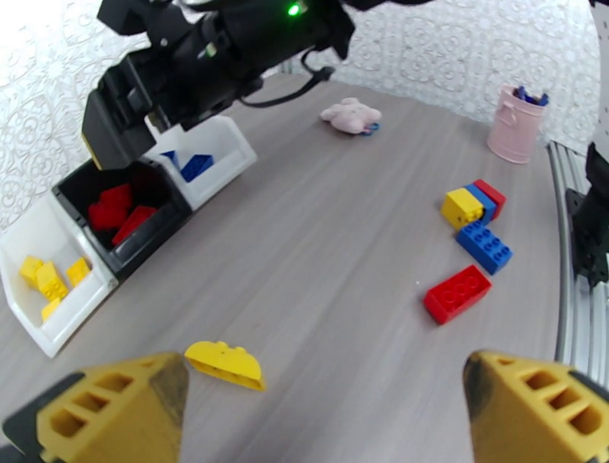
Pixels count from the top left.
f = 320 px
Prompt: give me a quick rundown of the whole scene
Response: A wrist camera looks over a gray wood-look table with colored toy bricks scattered on it and three bins at the left holding yellow, red and blue pieces. Another robot arm reaches in over the bins from the top. A pink plush toy and a pink pail with dark blue items in it sit toward the back, near a white patterned wall.

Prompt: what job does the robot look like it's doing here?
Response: It seems to be sorting toy bricks by color into bins.

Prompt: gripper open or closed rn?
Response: Open, fingers wide apart

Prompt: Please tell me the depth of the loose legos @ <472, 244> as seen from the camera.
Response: 0.321 m

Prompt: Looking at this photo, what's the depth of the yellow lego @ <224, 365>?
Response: 0.212 m

